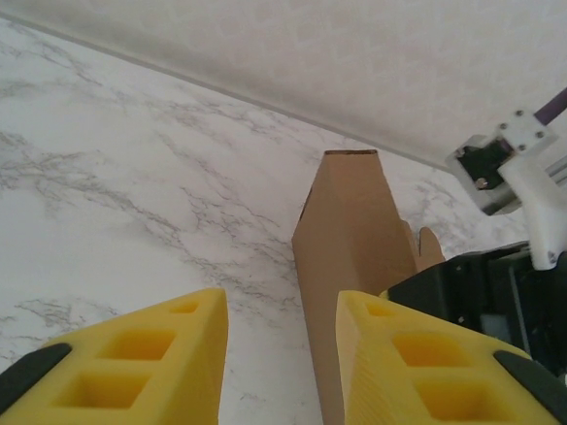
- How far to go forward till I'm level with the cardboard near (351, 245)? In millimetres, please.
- Roughly 159 millimetres ahead of the tips.
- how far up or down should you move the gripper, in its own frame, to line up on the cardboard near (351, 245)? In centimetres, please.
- Move the gripper 10.2 centimetres down.
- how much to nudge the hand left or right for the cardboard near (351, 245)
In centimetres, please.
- My estimate is 4.9 centimetres right.
